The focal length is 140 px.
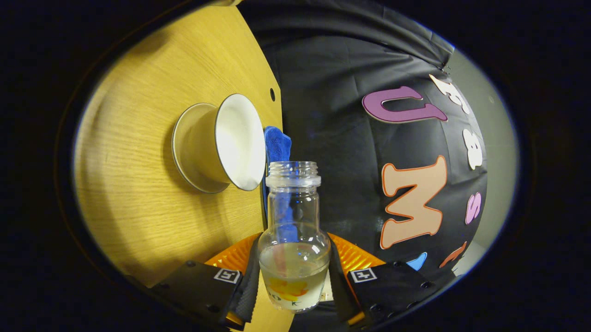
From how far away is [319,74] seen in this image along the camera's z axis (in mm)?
441

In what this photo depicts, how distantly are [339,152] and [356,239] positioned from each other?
0.390m

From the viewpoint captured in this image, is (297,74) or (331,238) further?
(297,74)

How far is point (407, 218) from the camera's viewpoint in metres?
0.392

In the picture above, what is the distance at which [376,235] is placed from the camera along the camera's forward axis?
0.433 m

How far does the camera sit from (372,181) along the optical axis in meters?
0.465

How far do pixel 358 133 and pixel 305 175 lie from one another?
492mm

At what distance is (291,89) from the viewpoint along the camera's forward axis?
0.510 metres

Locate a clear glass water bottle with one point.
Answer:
(293, 240)

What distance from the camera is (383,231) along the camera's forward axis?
0.424 m

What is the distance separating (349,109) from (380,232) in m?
0.583

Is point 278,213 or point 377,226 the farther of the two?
point 377,226

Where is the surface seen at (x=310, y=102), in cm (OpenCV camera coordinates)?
(6.6, -36.8, 52.2)

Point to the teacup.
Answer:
[231, 143]

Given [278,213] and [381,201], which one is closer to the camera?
[278,213]

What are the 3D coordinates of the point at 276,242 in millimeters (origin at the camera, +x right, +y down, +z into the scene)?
(-15, 57, 96)

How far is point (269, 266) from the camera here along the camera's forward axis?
0.278 feet

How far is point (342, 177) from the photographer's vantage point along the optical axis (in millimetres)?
500

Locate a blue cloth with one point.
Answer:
(277, 143)

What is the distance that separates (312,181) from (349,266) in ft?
0.258
